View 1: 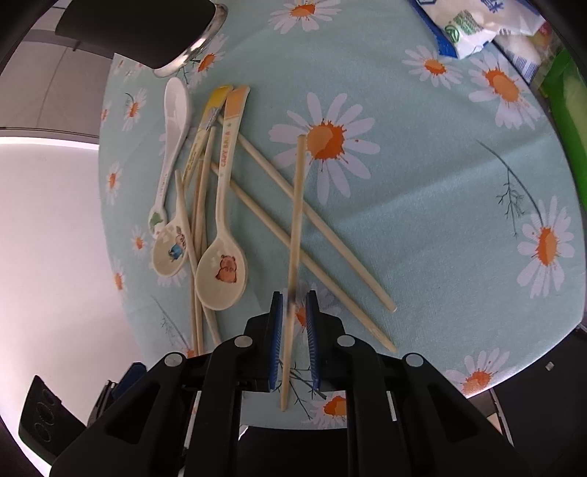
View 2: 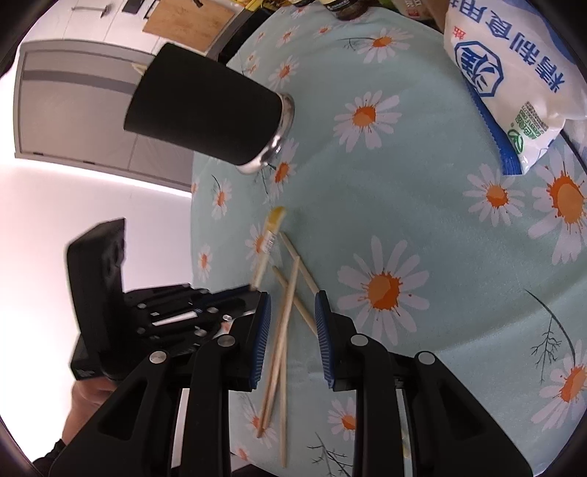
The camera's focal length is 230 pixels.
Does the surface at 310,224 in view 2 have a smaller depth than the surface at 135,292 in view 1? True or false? True
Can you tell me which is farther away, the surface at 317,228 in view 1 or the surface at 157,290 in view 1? The surface at 157,290 in view 1
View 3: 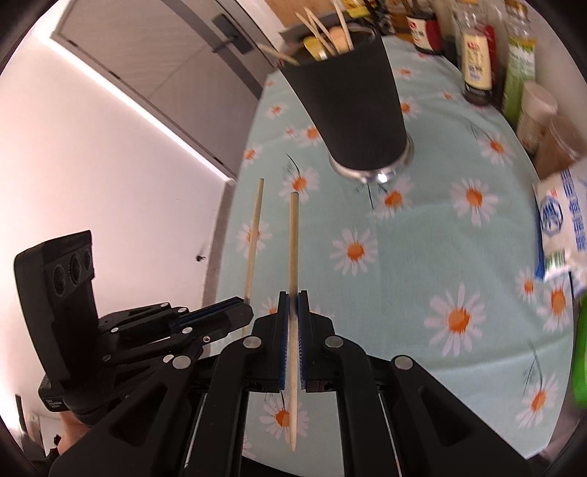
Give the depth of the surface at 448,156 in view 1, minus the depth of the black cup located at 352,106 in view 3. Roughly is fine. -81 millimeters
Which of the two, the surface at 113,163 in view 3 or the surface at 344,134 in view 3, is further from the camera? The surface at 113,163 in view 3
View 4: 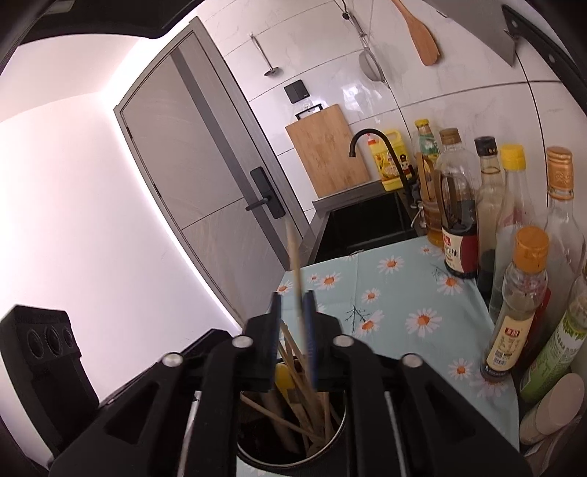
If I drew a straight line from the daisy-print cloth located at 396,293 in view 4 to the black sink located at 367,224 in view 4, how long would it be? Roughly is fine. 586 millimeters
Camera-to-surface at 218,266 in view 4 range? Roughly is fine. 1499 millimeters
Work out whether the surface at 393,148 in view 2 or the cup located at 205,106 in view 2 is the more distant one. The cup located at 205,106 in view 2
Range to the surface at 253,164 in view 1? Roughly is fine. 137 millimeters
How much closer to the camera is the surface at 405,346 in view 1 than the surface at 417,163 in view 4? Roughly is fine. 269 millimeters
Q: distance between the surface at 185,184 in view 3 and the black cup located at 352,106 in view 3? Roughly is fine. 1598 millimeters
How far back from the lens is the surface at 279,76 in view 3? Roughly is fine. 521 millimeters
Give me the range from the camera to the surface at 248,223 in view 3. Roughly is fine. 336 millimeters
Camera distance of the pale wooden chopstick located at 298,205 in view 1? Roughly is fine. 125 millimeters
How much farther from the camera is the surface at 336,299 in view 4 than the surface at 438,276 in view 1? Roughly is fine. 366 millimeters
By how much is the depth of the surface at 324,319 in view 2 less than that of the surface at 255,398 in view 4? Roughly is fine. 67 millimeters
